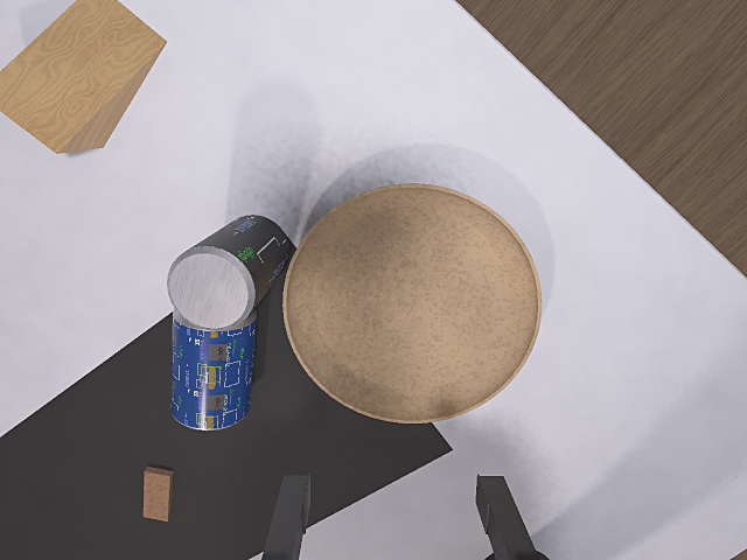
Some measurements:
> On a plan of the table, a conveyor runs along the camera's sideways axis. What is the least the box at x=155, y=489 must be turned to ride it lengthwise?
roughly 80°
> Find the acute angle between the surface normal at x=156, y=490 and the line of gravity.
roughly 0°
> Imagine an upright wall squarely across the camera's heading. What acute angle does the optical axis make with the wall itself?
roughly 19°
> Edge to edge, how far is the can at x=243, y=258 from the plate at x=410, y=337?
roughly 5 millimeters
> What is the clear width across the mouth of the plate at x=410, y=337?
roughly 227 millimeters
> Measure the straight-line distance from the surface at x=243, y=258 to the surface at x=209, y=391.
roughly 152 millimeters
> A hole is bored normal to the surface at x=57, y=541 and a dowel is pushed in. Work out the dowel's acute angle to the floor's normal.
roughly 0°
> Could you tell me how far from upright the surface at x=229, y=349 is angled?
roughly 50°
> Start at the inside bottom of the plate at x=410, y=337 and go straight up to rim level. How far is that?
roughly 25 millimeters
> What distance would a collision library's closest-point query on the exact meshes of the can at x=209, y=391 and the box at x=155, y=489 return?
roughly 120 millimeters
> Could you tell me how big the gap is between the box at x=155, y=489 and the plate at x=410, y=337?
roughly 225 millimeters
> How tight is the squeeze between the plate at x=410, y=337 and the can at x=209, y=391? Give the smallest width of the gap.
roughly 26 millimeters
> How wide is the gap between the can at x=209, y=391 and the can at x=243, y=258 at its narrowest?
roughly 19 millimeters
